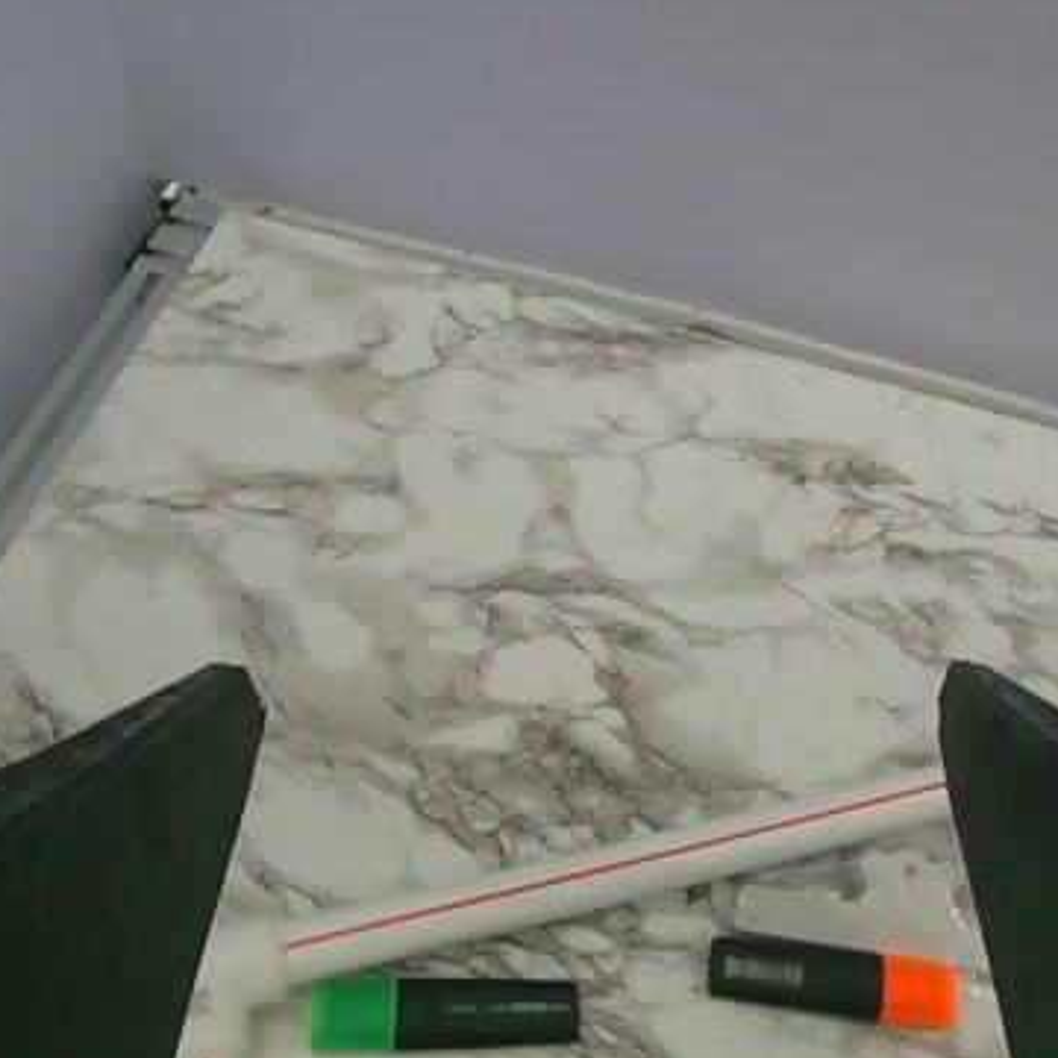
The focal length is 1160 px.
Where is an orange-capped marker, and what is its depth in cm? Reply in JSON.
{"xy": [859, 985], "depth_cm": 48.0}
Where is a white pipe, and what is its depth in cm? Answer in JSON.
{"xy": [545, 891], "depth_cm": 47.2}
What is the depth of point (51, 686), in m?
0.52
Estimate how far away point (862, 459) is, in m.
0.66
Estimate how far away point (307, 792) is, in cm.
50.7
